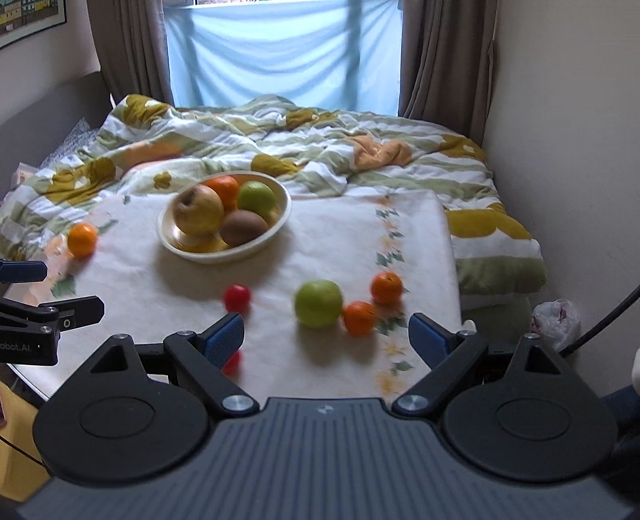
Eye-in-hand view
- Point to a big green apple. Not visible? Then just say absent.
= <319, 303>
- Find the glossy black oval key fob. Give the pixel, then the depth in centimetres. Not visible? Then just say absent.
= absent
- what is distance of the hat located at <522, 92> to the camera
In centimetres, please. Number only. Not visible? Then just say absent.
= absent
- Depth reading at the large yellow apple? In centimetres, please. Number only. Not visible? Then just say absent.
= 35.0
